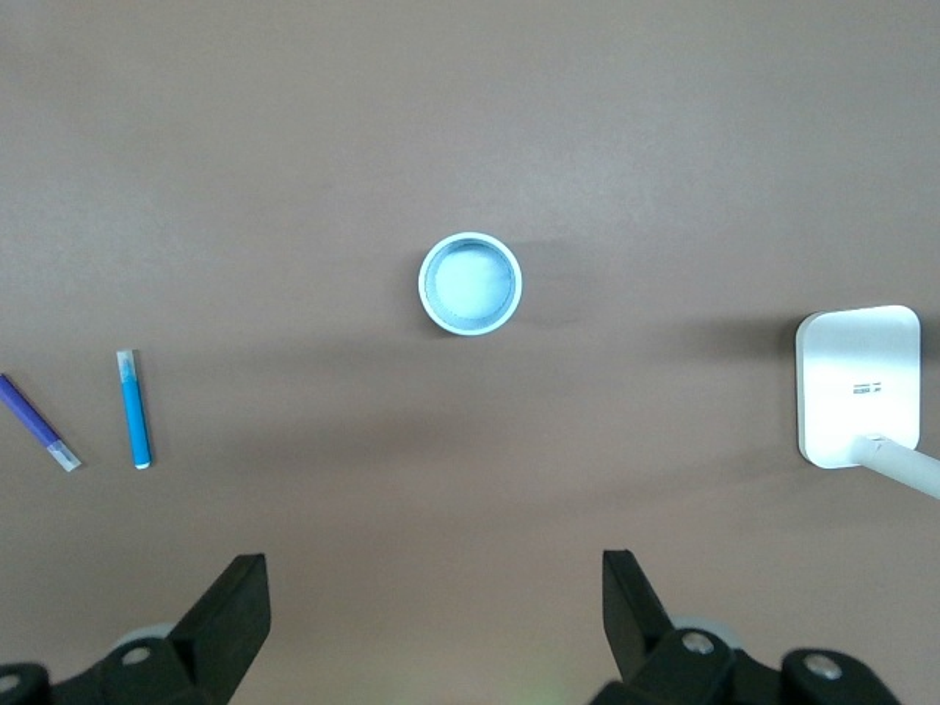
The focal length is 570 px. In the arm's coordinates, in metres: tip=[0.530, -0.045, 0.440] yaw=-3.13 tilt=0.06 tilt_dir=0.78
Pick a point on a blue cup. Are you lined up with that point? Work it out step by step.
Blue cup: at (472, 284)
Spot straight below the gripper: (477, 345)
Gap right in the image ≈ -0.003 m
Gap up in the image ≈ 0.064 m
Image right, in the arm's axes = (cos(yaw), sin(yaw)) = (cos(-3.13), sin(-3.13)) = (-1.000, -0.012)
Image up, in the arm's axes = (-sin(yaw), cos(yaw)) = (0.012, -1.000)
Move = gap right × image right + gap up × image up = -0.003 × (-1.000, -0.012) + 0.064 × (0.012, -1.000) = (0.004, -0.064) m
Goal = tip + move = (0.530, -0.045) + (0.004, -0.064) = (0.534, -0.109) m
Length of the move = √(0.004² + (-0.064)²) = 0.064 m
Lined up (within 0.02 m)? 0.064 ≥ 0.02, so no
